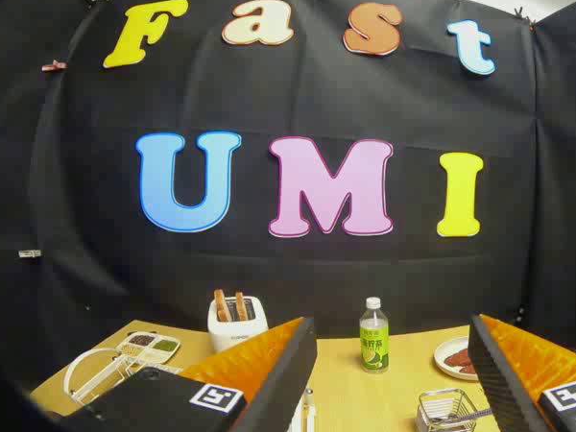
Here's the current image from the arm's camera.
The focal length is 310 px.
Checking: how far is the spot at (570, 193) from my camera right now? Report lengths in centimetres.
69.7 cm
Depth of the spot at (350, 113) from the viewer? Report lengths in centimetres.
83.0 cm
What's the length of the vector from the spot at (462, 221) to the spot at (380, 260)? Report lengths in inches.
11.6 in
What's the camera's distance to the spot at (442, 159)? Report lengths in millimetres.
836 mm
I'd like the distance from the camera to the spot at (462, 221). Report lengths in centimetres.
84.7 cm
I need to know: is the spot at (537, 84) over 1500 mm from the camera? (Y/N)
N
